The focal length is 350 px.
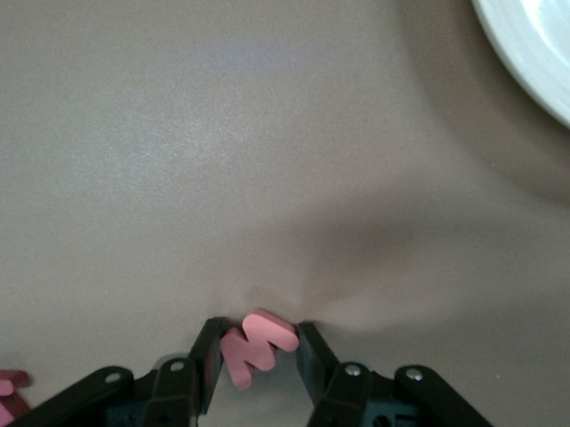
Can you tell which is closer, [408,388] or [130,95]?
[408,388]

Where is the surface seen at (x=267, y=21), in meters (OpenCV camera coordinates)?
(-0.008, -0.082, 0.145)

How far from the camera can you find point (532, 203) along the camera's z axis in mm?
140

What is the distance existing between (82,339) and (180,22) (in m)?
0.15

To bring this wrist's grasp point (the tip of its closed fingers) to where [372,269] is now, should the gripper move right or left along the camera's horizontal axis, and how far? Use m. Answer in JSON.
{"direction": "right", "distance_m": 0.048}

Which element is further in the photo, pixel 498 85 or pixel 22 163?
pixel 22 163

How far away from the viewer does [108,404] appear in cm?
9.9

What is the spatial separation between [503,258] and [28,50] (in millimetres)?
229

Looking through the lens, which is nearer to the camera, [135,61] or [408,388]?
[408,388]

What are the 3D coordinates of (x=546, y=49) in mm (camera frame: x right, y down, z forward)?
(97, -62, 128)

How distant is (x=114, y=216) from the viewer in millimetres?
158

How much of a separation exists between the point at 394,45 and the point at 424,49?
12 millimetres

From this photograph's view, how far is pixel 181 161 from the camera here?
15.3cm

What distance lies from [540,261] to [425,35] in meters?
0.10

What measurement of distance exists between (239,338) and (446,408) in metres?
0.09

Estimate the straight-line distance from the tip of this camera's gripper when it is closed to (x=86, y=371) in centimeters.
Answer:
8.8

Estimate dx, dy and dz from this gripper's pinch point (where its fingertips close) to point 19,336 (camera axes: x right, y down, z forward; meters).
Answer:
(-0.121, 0.000, 0.004)

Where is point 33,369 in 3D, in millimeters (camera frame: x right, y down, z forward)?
(-126, 77, 169)

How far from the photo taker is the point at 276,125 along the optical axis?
14.8cm

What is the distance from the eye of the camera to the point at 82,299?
0.536ft

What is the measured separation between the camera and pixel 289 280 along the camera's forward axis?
0.502ft

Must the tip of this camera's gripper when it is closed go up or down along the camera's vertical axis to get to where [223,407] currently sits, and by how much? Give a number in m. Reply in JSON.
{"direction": "down", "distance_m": 0.031}

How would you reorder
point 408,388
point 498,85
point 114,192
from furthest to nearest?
1. point 114,192
2. point 498,85
3. point 408,388

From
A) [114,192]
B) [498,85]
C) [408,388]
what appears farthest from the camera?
[114,192]

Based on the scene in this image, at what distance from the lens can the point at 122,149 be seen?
155 mm

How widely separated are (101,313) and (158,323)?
29 mm

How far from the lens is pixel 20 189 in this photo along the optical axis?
16.2 cm
